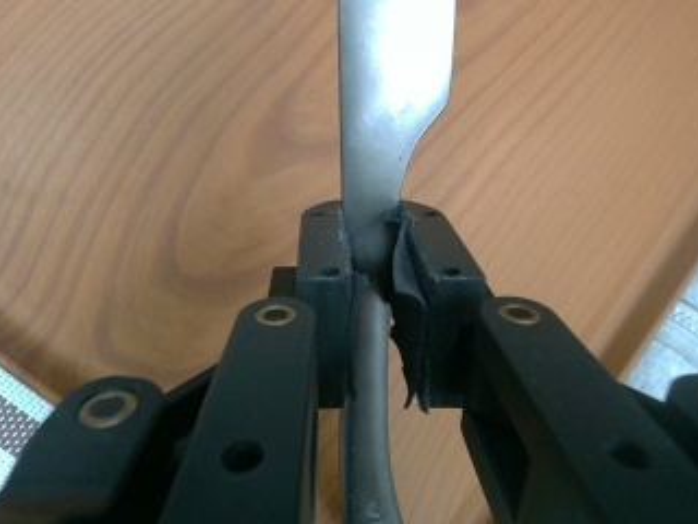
excess range of the point at 548,186 relative to the point at 454,278: 10 centimeters
the knife at 391,90 depth estimate: 10 centimeters
the point at 112,496 range from camera: 5 centimeters
Distance (the point at 548,186, the knife at 391,90): 11 centimeters
the point at 299,123 distance from lens: 16 centimeters
the point at 38,335 camera depth: 13 centimeters
